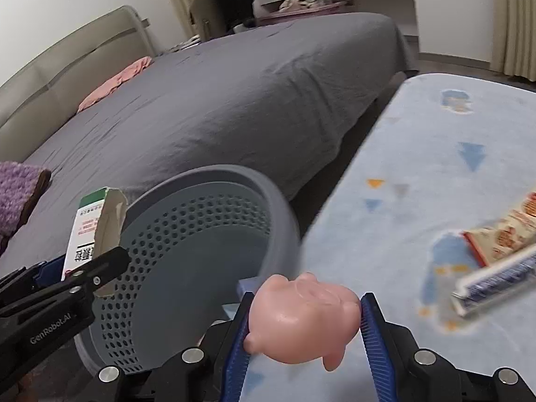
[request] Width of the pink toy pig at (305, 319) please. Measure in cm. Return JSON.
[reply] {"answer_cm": 4.0}
